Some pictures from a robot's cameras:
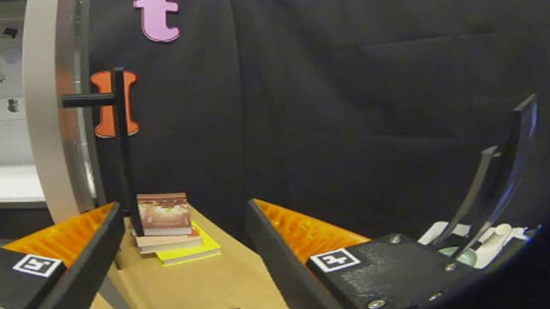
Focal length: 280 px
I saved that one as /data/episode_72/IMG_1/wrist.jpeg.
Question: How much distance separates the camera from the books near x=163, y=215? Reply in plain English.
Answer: About 0.720 m from the camera.

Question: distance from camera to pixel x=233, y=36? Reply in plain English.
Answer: The depth is 1.019 m.

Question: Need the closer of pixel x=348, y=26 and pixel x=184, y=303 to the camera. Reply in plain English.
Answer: It's pixel x=184, y=303.

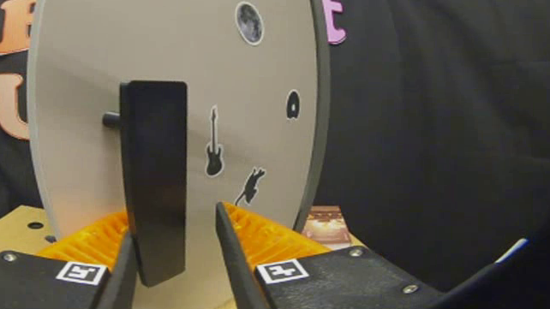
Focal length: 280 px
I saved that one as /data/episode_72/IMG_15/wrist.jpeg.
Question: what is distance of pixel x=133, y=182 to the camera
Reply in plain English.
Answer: It's 0.097 m away.

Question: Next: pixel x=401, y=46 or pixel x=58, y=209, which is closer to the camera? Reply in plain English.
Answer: Looks like pixel x=58, y=209.

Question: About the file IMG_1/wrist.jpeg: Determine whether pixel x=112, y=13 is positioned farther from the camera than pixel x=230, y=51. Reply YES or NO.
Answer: NO.

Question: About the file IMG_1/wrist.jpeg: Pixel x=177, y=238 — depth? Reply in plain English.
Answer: Looks like 0.675 m.

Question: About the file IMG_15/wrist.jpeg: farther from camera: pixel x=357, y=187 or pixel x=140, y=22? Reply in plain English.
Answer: Pixel x=357, y=187 is more distant.

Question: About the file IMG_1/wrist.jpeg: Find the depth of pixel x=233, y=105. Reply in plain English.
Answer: 1.067 m, roughly.

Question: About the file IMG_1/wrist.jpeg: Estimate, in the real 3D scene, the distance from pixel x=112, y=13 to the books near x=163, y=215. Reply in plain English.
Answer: 0.779 m

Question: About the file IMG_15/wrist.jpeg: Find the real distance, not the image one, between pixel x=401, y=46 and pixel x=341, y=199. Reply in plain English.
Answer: 0.702 m or so.

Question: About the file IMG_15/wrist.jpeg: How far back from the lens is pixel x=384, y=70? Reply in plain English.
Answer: It's about 0.960 m away.

